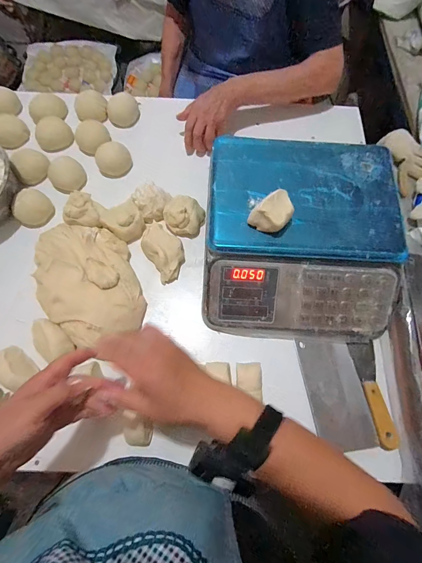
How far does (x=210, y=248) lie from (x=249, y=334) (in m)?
0.17

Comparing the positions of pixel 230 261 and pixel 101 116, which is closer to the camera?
pixel 230 261

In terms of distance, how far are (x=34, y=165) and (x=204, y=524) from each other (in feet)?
2.23

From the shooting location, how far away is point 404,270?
50.3cm

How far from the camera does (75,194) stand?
22.37 inches

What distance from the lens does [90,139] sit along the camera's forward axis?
2.119 ft

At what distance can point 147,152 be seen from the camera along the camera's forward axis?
0.75m

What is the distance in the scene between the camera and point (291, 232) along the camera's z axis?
1.561 feet

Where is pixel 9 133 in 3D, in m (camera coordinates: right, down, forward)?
(-0.431, -0.318, 0.625)

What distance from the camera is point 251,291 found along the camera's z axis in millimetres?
495

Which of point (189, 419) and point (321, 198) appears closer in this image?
point (189, 419)

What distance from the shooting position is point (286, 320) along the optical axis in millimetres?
506

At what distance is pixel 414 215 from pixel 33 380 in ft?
2.10

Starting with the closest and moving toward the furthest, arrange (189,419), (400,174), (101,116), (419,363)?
(189,419) → (419,363) → (400,174) → (101,116)

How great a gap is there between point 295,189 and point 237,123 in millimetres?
267

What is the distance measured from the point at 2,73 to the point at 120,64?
66.1cm

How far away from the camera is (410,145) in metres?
0.58

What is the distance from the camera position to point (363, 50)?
141.6cm

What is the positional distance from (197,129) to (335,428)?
0.62 metres

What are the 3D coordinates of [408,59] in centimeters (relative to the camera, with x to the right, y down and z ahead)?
(74.7, -84.2, 110.5)

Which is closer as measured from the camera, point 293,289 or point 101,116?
point 293,289

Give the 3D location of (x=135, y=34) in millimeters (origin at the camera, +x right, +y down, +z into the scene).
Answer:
(-436, -1429, 1687)

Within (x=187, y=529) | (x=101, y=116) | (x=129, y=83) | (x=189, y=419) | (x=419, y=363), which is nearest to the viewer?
(x=187, y=529)
